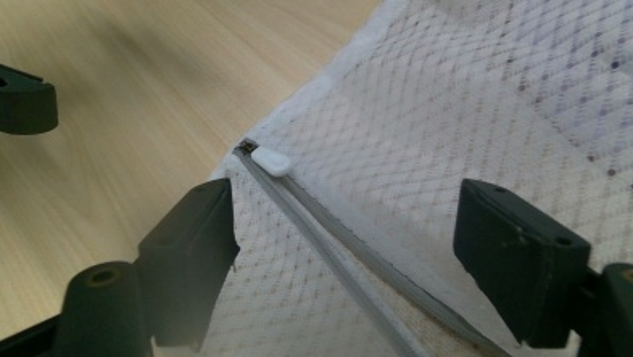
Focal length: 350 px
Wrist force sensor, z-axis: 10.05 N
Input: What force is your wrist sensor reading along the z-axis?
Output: My wrist sensor reads 10.05 N along the z-axis.
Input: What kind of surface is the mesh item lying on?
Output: A light wood-grain surface
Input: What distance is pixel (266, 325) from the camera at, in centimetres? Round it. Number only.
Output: 14
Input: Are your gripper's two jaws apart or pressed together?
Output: Apart
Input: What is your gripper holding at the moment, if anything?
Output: My gripper isn't holding anything; its jaws are open.
